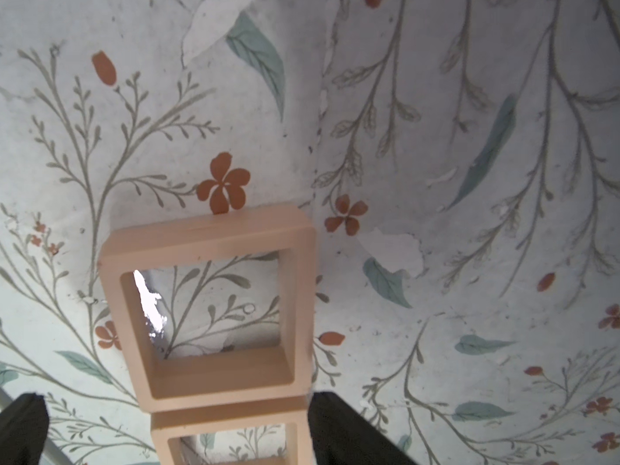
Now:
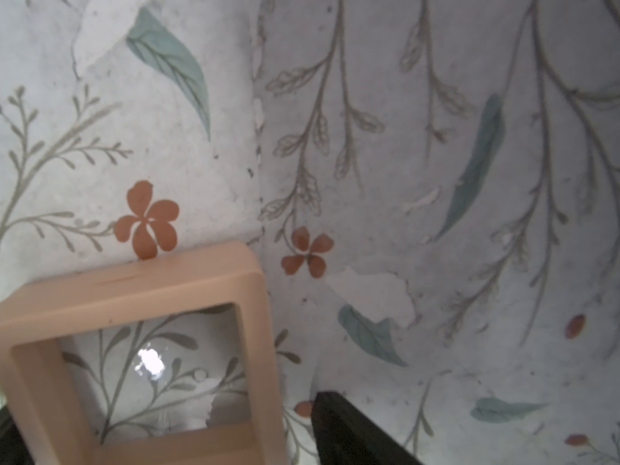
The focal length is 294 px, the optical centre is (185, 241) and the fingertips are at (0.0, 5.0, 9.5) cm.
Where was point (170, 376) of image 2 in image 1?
[225, 308]
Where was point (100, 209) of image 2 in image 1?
[188, 174]
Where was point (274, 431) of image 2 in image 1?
[304, 349]
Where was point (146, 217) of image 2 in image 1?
[223, 182]
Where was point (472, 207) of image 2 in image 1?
[480, 184]
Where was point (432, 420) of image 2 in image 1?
[424, 350]
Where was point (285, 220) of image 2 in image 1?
[332, 188]
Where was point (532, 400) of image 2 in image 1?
[503, 338]
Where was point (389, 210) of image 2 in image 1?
[415, 184]
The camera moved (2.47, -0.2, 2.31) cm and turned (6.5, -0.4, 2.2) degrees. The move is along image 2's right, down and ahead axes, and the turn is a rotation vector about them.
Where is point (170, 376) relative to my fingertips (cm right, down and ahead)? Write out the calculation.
Same point in image 1: (225, 308)
Lens distortion: small
With the camera's turn undone = (225, 308) rotated by (-6.5, 0.4, -2.2) degrees = (232, 343)
Disparity in x = 232 - 170 = 62 px
Pixels from centre = 232 - 185 = 47 px
Depth = (focal length * move right - pixels from centre * move ahead) / disparity = (294 * 2.47 - 47 * 2.31) / 62 = (726.18 - 108.57) / 62 = 617.61 / 62 = 10.0 cm
Right of the camera ≈ -0.5 cm
Down from the camera ≈ 4.3 cm
From the fingertips = (right, down, depth) - fingertips = (-0.5, 4.3, 10.0) - (0.0, 5.0, 9.5) = (-0.5, -0.7, 0.5) cm
Between the fingers? maybe
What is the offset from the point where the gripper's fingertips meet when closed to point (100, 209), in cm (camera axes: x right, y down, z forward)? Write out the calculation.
Same point in image 1: (188, 174)
Lens distortion: small
With the camera's turn undone = (188, 174) rotated by (-6.5, 0.4, -2.2) degrees = (188, 208)
Disparity in x = 188 - 100 = 88 px
Pixels from centre = 188 - 185 = 3 px
Depth = (focal length * move right - pixels from centre * move ahead) / disparity = (294 * 2.47 - 3 * 2.31) / 88 = (726.18 - 6.93) / 88 = 719.25 / 88 = 8.2 cm
Right of the camera = (x - centre x) * depth / focal length = (100 - 185) * 8.2 / 294 = -2.4 cm
Down from the camera = (y - centre y) * depth / focal length = (209 - 241) * 8.2 / 294 = -0.9 cm
From the fingertips = (right, down, depth) - fingertips = (-2.4, -0.9, 8.2) - (0.0, 5.0, 9.5) = (-2.4, -5.9, -1.3) cm
Between the fingers? no
